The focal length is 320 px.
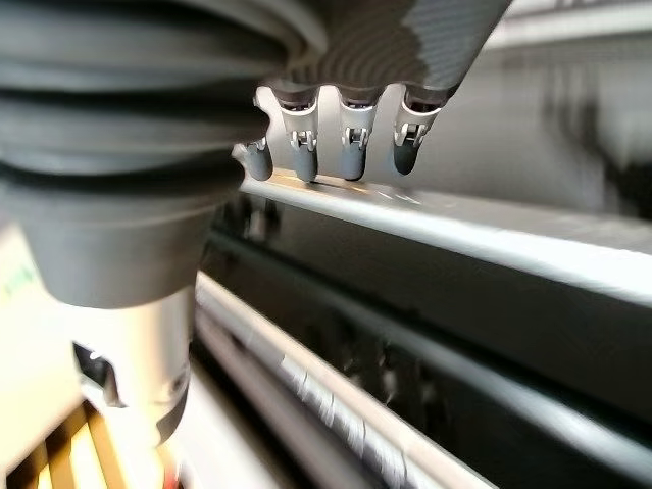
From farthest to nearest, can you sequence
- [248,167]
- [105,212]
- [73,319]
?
[248,167]
[73,319]
[105,212]

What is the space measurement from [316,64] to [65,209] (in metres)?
0.06

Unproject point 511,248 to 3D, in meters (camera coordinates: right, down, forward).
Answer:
(0.070, 0.002, 0.125)

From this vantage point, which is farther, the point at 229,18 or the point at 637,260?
the point at 637,260

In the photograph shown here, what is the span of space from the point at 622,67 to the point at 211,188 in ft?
0.58

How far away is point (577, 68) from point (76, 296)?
0.20 metres

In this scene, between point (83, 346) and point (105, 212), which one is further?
point (83, 346)

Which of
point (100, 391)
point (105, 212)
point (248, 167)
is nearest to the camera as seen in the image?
point (105, 212)

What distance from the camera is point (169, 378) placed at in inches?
3.78

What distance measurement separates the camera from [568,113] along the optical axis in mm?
151

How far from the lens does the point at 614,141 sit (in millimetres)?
138

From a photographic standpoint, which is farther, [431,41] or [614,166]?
[614,166]

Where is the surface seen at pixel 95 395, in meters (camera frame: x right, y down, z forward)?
(-0.082, 0.054, 0.109)

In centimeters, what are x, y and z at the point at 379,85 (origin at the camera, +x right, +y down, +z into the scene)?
(1.4, -4.2, 8.8)

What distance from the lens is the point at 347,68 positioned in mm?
77

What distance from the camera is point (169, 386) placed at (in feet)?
0.32

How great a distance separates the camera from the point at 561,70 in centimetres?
15.4

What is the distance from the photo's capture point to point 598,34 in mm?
145

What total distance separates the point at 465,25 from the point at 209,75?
0.06 metres

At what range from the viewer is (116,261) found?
2.29 inches

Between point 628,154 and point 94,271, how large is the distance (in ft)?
0.61

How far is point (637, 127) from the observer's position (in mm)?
133

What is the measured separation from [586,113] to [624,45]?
2.9cm
